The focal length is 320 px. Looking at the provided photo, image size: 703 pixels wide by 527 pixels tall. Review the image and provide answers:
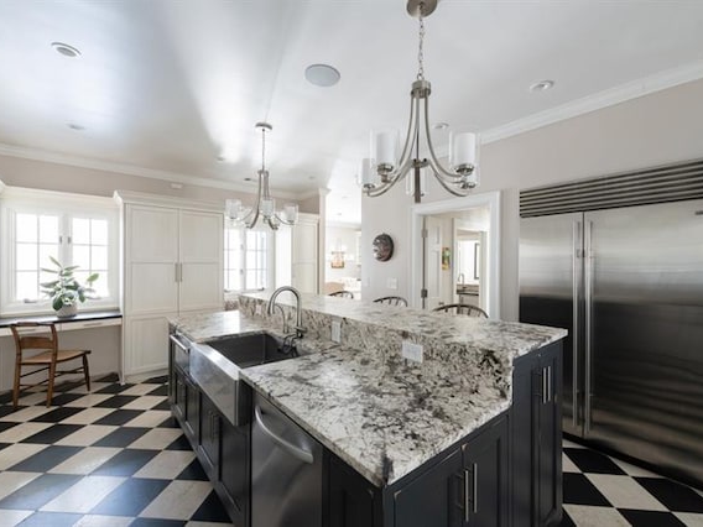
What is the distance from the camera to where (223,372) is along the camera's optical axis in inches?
64.5

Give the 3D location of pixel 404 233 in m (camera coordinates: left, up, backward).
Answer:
(-0.65, 0.37, -3.96)

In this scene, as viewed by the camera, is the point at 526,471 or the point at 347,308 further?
the point at 347,308

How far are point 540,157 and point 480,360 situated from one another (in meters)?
2.31

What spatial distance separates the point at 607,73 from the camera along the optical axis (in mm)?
2133

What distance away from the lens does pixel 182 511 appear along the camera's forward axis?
6.29ft

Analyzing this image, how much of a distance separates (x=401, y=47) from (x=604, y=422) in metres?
2.98

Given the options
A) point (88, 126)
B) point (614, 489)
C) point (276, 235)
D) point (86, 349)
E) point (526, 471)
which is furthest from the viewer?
point (276, 235)

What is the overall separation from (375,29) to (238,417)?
2.12 meters

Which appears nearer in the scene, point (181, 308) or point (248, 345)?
point (248, 345)

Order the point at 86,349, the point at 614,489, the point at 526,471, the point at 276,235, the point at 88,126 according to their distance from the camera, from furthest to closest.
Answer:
the point at 276,235
the point at 86,349
the point at 88,126
the point at 614,489
the point at 526,471

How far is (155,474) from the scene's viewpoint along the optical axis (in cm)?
226

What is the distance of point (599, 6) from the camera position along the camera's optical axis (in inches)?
61.9

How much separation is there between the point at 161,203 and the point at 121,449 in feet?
9.18

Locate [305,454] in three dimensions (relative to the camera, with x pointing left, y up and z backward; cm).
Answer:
(15, -62, -105)

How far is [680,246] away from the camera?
2.03 m

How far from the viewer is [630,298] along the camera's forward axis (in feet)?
7.32

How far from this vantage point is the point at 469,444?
1.05 metres

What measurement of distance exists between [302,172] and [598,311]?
3.84m

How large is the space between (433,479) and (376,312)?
4.05 ft

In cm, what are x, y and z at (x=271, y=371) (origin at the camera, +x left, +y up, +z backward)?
(37, -51, -153)

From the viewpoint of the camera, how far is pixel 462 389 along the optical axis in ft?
4.27

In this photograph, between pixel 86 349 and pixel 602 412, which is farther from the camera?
pixel 86 349
